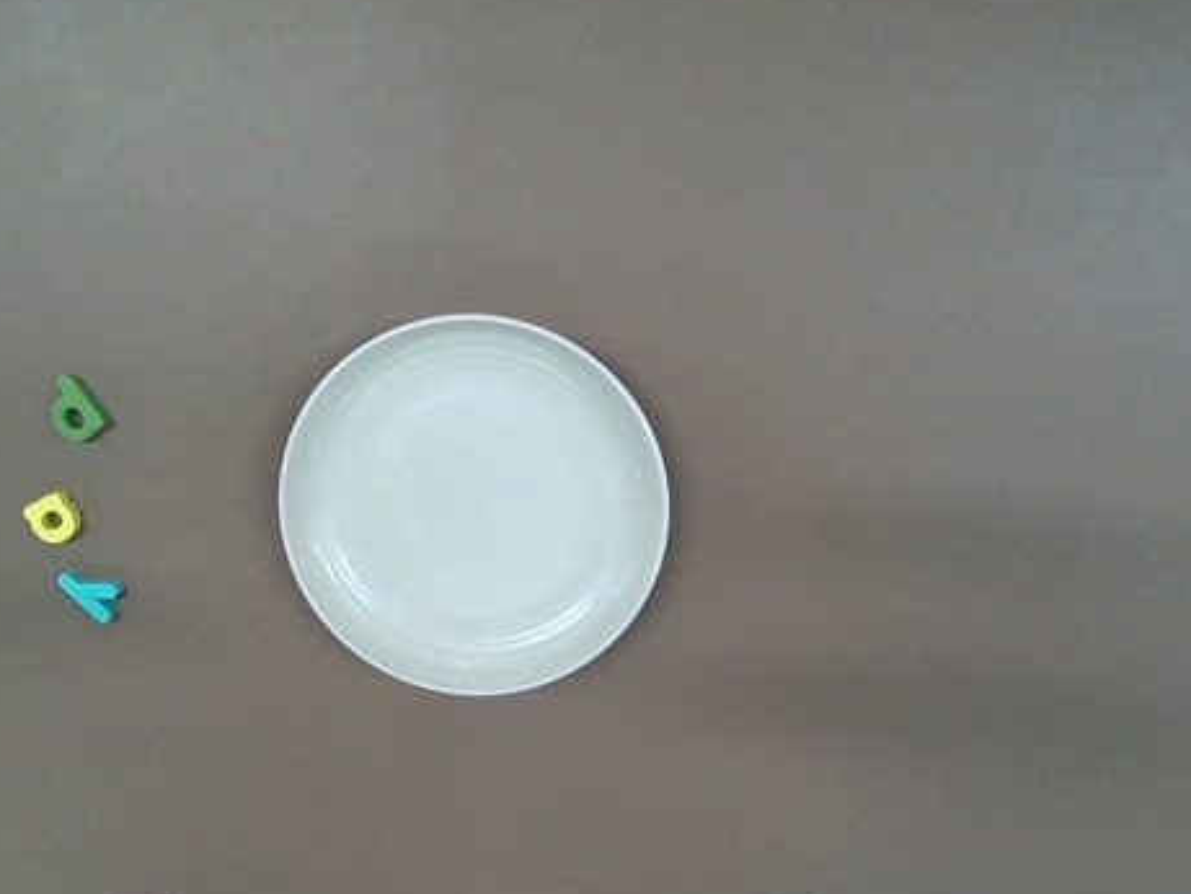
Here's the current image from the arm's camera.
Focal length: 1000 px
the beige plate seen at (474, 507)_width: 199 mm
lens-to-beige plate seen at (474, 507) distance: 529 mm
